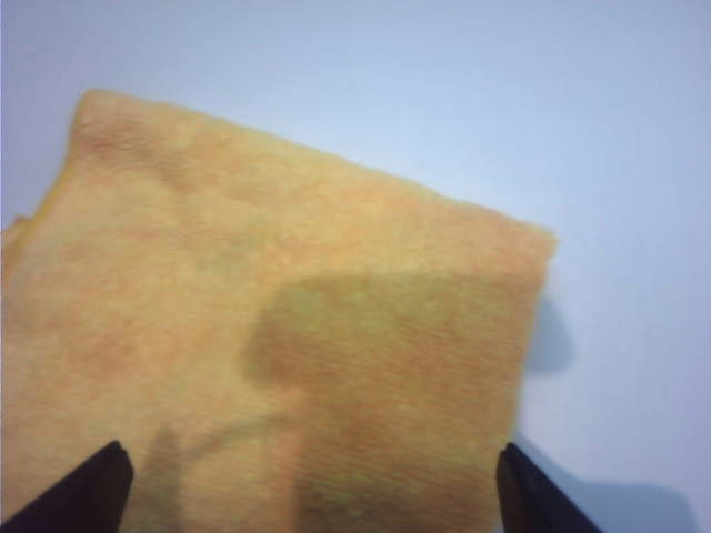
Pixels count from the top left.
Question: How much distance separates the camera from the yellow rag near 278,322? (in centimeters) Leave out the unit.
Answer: 12.9

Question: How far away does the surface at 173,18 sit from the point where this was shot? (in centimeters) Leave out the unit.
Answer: 19.7

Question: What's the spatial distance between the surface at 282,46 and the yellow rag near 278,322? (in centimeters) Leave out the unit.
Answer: 11.1

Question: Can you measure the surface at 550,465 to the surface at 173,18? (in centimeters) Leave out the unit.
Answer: 20.4

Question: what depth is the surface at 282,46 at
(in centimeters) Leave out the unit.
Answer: 18.6

